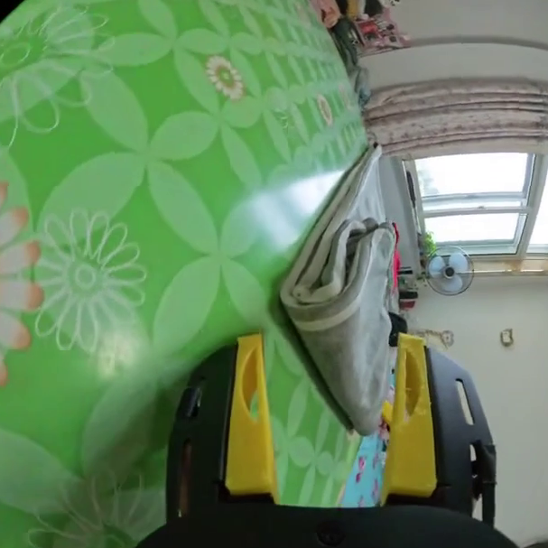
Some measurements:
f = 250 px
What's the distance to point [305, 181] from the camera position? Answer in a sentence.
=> The camera is 38.0 cm from point [305, 181].
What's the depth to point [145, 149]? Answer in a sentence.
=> That's 17.1 cm.
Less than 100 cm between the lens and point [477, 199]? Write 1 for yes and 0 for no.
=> 0
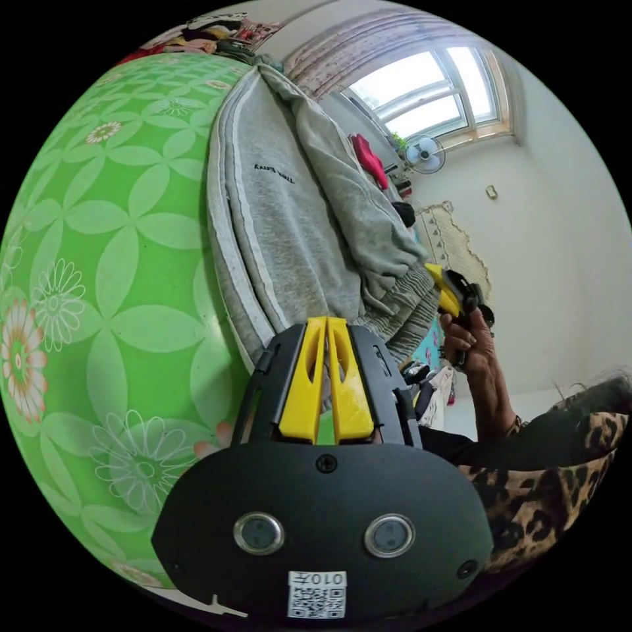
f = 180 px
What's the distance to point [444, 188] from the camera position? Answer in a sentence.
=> The camera is 216.1 cm from point [444, 188].
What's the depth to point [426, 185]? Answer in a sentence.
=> That's 234.8 cm.
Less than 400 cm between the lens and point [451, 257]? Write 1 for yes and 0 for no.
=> 1
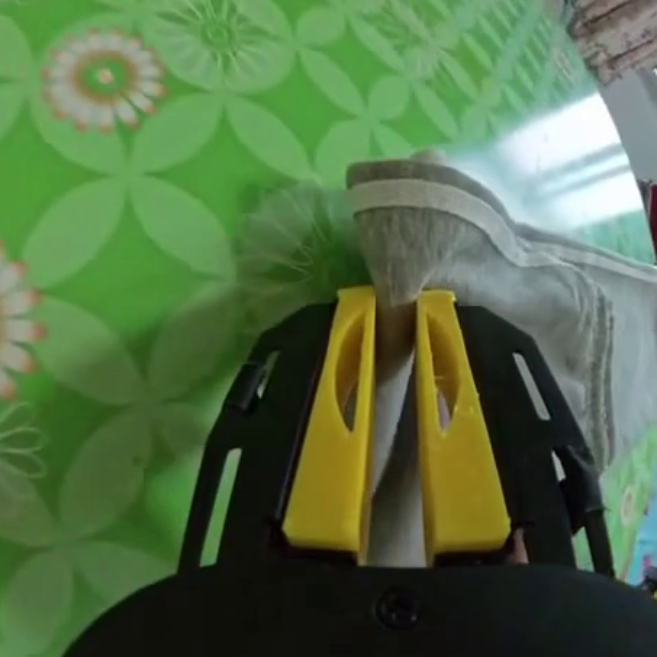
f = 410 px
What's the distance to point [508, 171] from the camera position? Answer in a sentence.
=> The camera is 36.7 cm from point [508, 171].
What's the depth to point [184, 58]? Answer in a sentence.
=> That's 19.9 cm.
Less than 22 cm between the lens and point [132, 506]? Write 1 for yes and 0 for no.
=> 1
